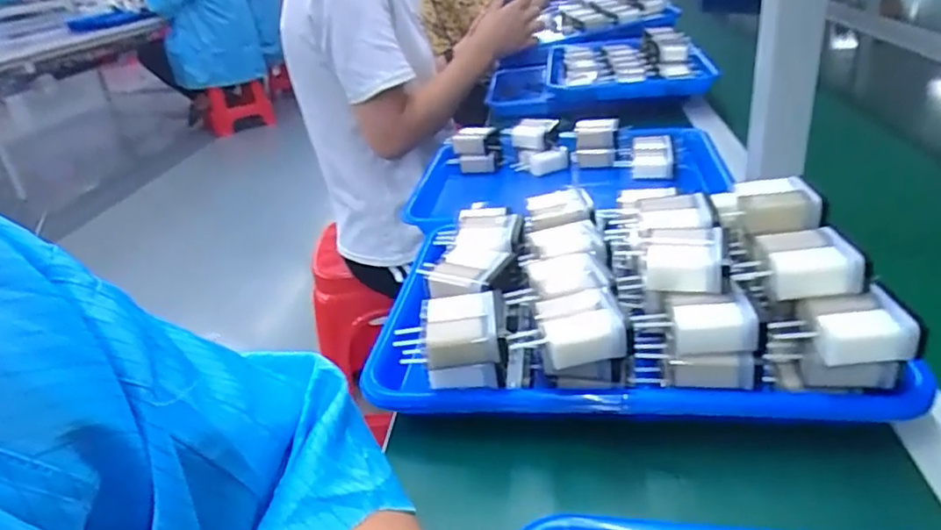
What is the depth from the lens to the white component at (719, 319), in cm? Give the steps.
Opposite edges: (670, 323), (759, 323)
Actual span parallel to the image plane: about 5.0 cm
Span in pixels = 759 - 670 = 89 px
Focal length: about 620 px
Distance from the camera = focal length * actual span / span in pixels = 620 * 5.0 / 89 = 34.8 cm
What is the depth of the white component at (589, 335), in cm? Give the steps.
Opposite edges: (543, 347), (626, 330)
Actual span parallel to the image plane: about 4.8 cm
Span in pixels = sqrt((626 - 543)^2 + (347 - 330)^2) = 85 px
Distance from the camera = focal length * actual span / span in pixels = 620 * 4.8 / 85 = 35.0 cm
